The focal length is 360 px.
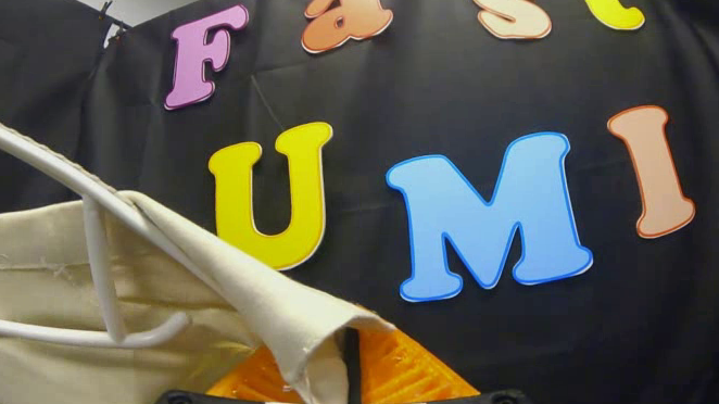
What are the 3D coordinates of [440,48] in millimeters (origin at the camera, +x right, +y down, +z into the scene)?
(172, -353, 636)

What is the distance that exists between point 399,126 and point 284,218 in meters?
0.295

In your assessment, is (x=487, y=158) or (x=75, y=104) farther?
(x=75, y=104)

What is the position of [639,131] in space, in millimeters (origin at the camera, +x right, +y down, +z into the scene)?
(540, -126, 492)

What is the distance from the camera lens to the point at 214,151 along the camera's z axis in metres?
0.718

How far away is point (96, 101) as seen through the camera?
0.786 m

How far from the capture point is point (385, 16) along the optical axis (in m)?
0.687

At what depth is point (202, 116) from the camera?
74.8cm

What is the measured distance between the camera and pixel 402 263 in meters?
0.592

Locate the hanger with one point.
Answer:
[5,139]

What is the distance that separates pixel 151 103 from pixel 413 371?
976 millimetres

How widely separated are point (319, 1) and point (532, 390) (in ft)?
3.620

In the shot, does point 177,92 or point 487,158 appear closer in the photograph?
point 487,158

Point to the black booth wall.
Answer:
(471, 85)

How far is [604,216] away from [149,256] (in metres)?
0.647

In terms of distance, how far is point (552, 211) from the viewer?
1.764 feet

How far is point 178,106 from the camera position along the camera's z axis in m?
0.771

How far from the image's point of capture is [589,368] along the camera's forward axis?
47.2 cm
